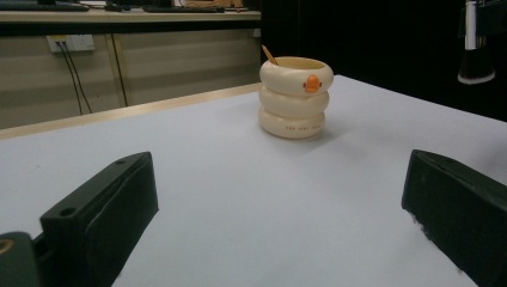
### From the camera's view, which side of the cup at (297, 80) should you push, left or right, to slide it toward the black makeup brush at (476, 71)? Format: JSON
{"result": "left"}

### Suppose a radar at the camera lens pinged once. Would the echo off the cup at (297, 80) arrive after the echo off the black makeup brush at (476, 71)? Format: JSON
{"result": "yes"}

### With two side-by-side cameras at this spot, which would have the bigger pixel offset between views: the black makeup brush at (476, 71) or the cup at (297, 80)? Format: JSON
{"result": "the black makeup brush"}

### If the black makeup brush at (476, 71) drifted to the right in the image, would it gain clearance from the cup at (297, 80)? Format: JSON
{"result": "yes"}

